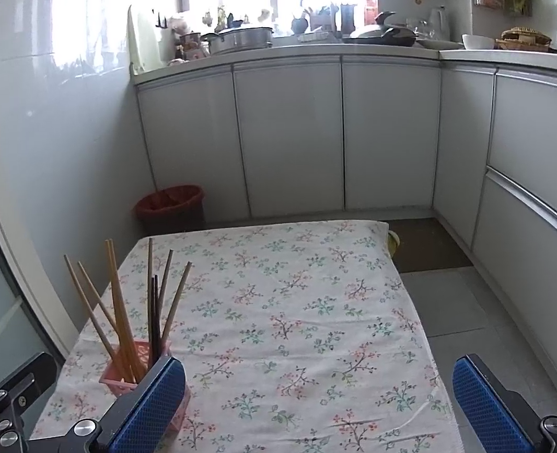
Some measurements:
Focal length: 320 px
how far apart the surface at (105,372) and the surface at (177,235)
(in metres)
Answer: 0.501
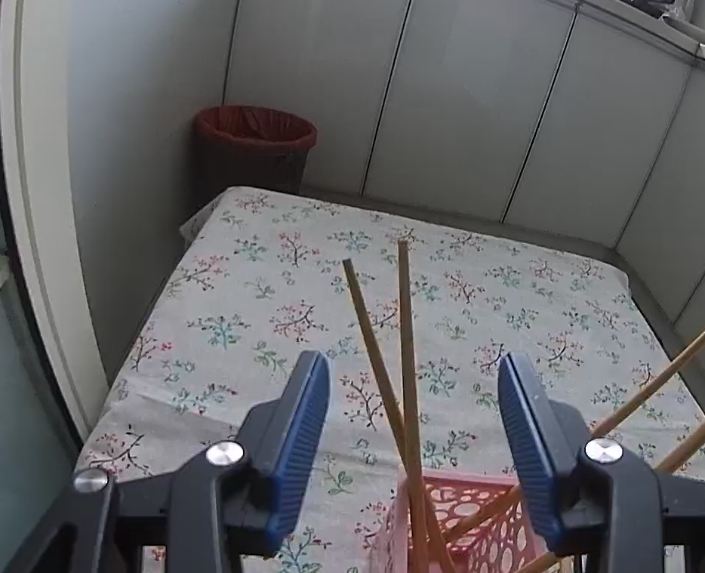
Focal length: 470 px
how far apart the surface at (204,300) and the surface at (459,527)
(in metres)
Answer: 0.309
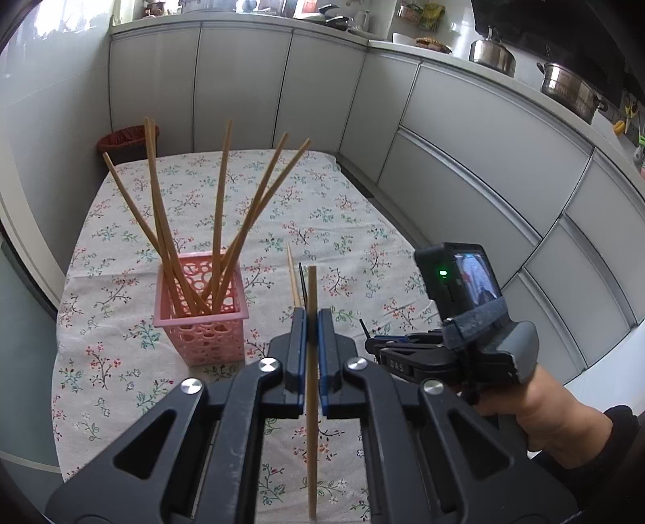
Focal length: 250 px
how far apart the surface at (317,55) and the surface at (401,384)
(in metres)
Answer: 1.255
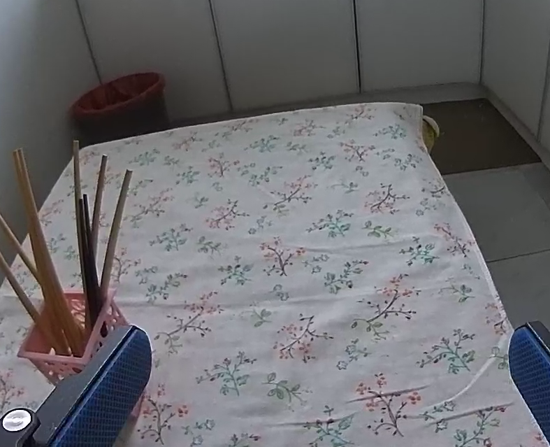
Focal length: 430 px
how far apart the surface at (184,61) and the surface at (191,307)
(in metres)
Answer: 0.943
